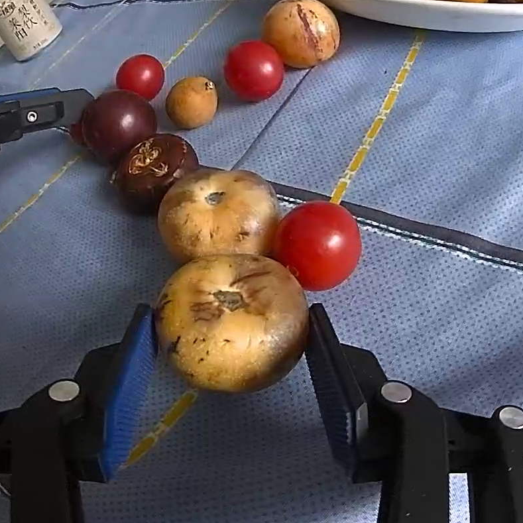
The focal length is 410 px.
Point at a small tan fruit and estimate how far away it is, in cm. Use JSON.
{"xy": [191, 101], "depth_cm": 20.3}
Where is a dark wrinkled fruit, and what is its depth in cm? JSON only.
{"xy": [155, 164], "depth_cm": 17.8}
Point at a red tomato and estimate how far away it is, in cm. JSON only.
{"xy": [317, 246], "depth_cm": 12.5}
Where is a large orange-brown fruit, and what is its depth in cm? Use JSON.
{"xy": [301, 30], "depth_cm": 19.5}
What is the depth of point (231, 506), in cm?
9.8
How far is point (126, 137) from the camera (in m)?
0.196
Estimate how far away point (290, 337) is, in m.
0.105
